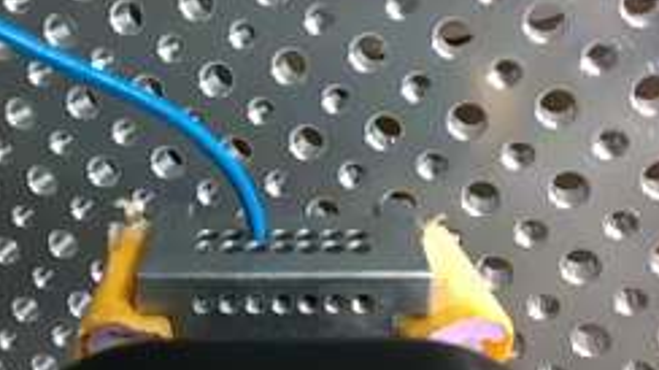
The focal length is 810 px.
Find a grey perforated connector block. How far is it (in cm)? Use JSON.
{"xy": [322, 282], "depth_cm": 11.1}
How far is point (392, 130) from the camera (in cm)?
20.4
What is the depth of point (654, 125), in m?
0.183
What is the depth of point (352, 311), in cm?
11.3
